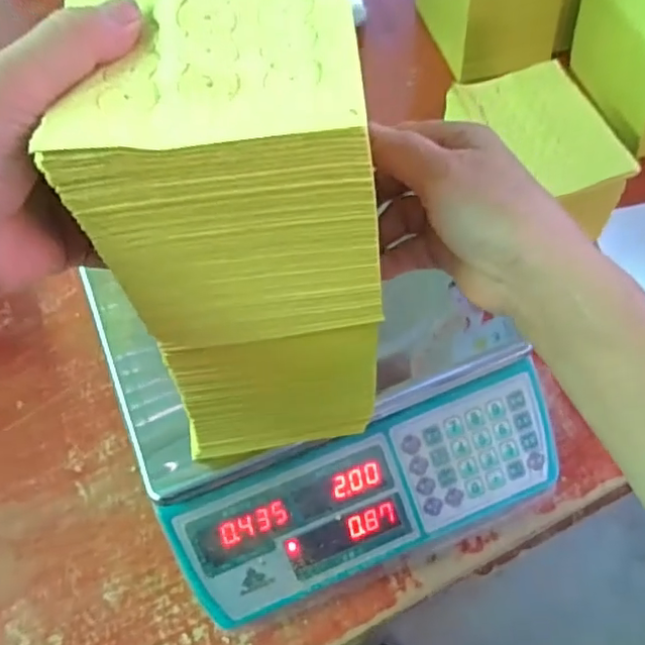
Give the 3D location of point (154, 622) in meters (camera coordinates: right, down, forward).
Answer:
(-0.130, 0.237, 0.438)

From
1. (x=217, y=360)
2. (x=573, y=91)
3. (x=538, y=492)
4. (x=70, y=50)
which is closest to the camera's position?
(x=70, y=50)

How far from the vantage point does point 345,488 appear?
16.47 inches

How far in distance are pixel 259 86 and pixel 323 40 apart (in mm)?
31

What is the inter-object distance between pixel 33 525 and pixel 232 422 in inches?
9.40

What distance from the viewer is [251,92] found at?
23.5 centimetres

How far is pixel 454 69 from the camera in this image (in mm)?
732

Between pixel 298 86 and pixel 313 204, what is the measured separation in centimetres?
4.3

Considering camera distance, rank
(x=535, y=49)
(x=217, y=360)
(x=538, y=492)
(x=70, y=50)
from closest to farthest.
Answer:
1. (x=70, y=50)
2. (x=217, y=360)
3. (x=538, y=492)
4. (x=535, y=49)

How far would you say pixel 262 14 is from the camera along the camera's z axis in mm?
255

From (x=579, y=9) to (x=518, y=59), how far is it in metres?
0.077

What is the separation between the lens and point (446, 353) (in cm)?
42.7

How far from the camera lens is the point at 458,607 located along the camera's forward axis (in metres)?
1.246

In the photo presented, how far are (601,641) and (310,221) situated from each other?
1263mm

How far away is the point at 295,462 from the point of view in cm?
41.7

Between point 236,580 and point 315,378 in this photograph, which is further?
point 236,580

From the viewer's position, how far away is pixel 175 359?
1.060 ft

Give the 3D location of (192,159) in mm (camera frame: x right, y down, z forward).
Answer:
(-46, -57, 227)

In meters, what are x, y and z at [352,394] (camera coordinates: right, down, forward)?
(0.021, 0.048, 0.368)

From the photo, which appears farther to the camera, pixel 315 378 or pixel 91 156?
pixel 315 378

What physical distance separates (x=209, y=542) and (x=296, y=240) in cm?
24.7

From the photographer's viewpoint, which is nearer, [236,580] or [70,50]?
[70,50]

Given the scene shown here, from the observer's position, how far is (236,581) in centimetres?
40.3
